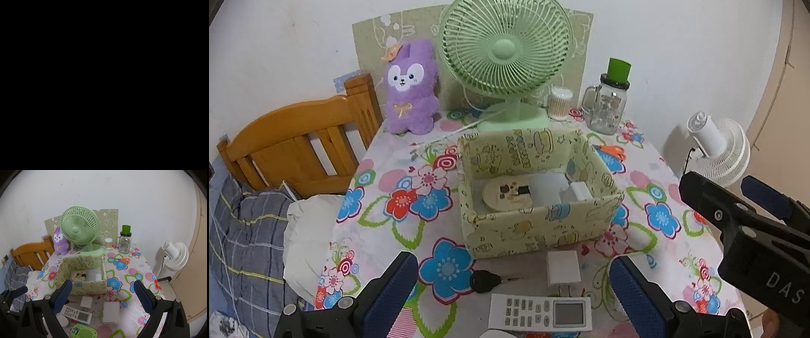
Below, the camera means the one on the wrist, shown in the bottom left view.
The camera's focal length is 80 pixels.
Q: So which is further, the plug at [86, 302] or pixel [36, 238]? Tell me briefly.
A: Of the plug at [86, 302] and pixel [36, 238], the one with the larger depth is pixel [36, 238].
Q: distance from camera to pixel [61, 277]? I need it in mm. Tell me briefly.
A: Looking through the camera, pixel [61, 277] is about 306 mm away.
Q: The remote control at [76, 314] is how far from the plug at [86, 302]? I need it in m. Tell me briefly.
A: Between the plug at [86, 302] and the remote control at [76, 314], the distance is 0.065 m.
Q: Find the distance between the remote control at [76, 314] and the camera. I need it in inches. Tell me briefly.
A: The remote control at [76, 314] sits 9.0 in from the camera.
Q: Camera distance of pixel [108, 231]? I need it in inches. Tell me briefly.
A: The range from the camera to pixel [108, 231] is 23.2 in.
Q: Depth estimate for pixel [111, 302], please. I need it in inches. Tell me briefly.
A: Relative to the camera, pixel [111, 302] sits at a depth of 10.1 in.
